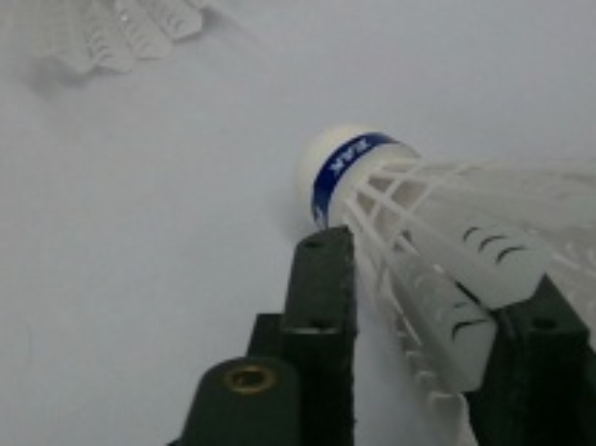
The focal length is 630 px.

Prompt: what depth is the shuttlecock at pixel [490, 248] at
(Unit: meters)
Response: The photo places the shuttlecock at pixel [490, 248] at a depth of 0.078 m.

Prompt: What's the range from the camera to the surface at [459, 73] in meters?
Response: The scene depth at the surface at [459, 73] is 0.173 m.

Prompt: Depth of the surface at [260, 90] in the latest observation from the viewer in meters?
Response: The surface at [260, 90] in the latest observation is at a depth of 0.177 m.

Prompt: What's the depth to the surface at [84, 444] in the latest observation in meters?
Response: The distance between the lens and the surface at [84, 444] in the latest observation is 0.125 m.

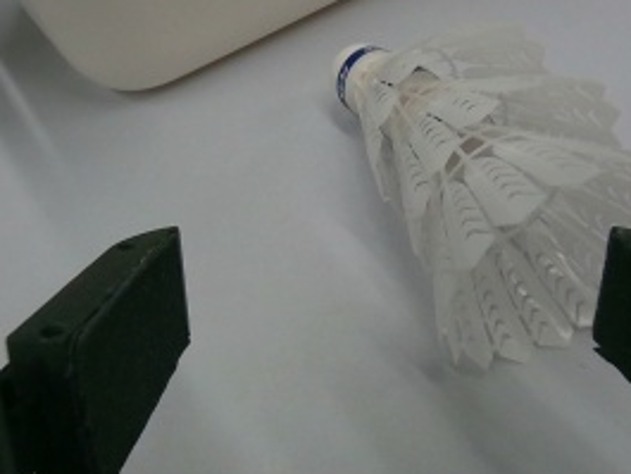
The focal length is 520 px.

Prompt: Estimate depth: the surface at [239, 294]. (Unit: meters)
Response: The scene depth at the surface at [239, 294] is 0.160 m.

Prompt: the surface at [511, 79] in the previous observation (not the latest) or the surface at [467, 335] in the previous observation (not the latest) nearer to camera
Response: Looking at the surface at [511, 79] in the previous observation (not the latest) and the surface at [467, 335] in the previous observation (not the latest), the camera sits closer to the surface at [467, 335] in the previous observation (not the latest).

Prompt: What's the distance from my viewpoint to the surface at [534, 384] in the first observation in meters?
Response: The surface at [534, 384] in the first observation appears at a camera distance of 0.070 m.

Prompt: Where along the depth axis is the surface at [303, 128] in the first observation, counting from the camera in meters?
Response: In camera coordinates, the surface at [303, 128] in the first observation has a depth of 0.167 m.

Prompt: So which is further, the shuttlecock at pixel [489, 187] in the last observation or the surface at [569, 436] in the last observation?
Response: Of the shuttlecock at pixel [489, 187] in the last observation and the surface at [569, 436] in the last observation, the camera is farther from the surface at [569, 436] in the last observation.

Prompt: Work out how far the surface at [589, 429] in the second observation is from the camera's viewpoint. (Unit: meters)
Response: The distance from the camera to the surface at [589, 429] in the second observation comes out to 0.122 m.

